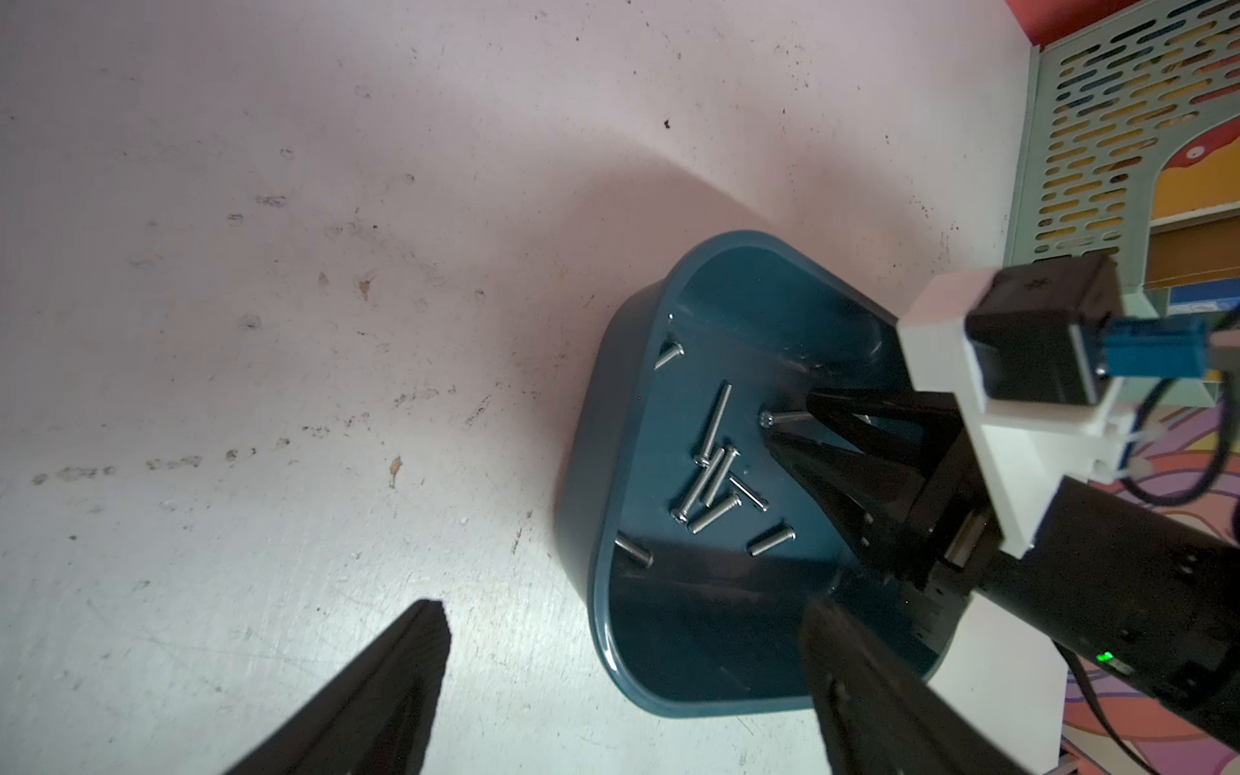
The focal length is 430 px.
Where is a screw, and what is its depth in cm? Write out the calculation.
Pixel: (730, 504)
Edge pixels: (689, 530), (739, 496)
Span in pixels = √((739 − 689)² + (530 − 496)²) = 60 px
Real span ≈ 3.3 cm
Distance from the camera = focal length × real span ÷ span in pixels = 430 × 3.3 ÷ 60 = 23.6 cm
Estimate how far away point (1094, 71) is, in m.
0.391
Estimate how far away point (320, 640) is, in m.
0.151
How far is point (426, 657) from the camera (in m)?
0.089
